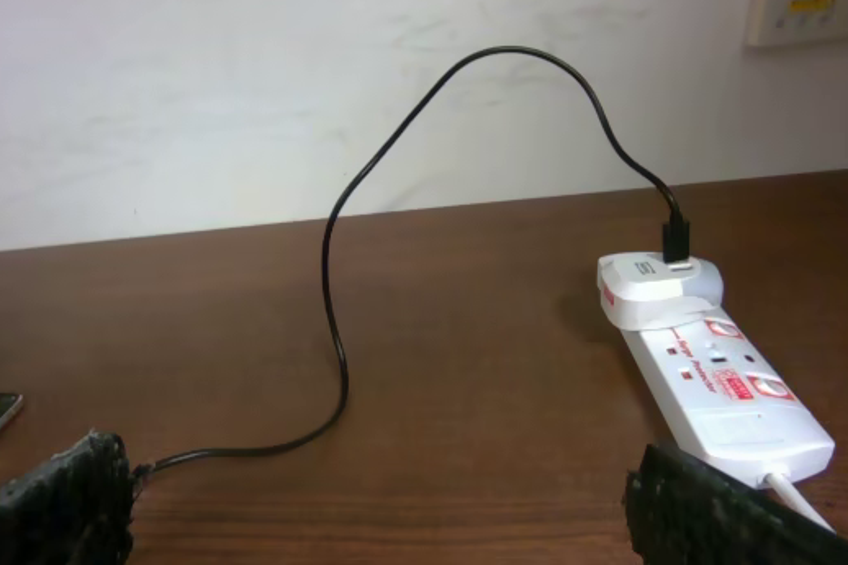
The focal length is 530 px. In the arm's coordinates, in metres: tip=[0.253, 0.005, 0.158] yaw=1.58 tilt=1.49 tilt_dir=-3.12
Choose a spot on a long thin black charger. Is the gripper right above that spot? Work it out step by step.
Long thin black charger: at (676, 228)
Spot straight below the gripper: below the picture
Error right in the picture ≈ 0.175 m
Error up in the picture ≈ 0.246 m
Picture right, in the arm's axes = (cos(yaw), sin(yaw)) = (cos(1.58), sin(1.58)) = (-0.009, 1.000)
Picture up, in the arm's axes = (-sin(yaw), cos(yaw)) = (-1.000, -0.009)
Move = error right * picture right + error up * picture up = 0.175 * (-0.009, 1.000) + 0.246 * (-1.000, -0.009) = (-0.248, 0.173) m
Goal = tip + move = (0.253, 0.005) + (-0.248, 0.173) = (0.005, 0.178) m
Length of the move = sqrt((-0.248)^2 + 0.173^2) = 0.302 m
Lined up (within 0.02 m)? 0.302 >= 0.02, so no
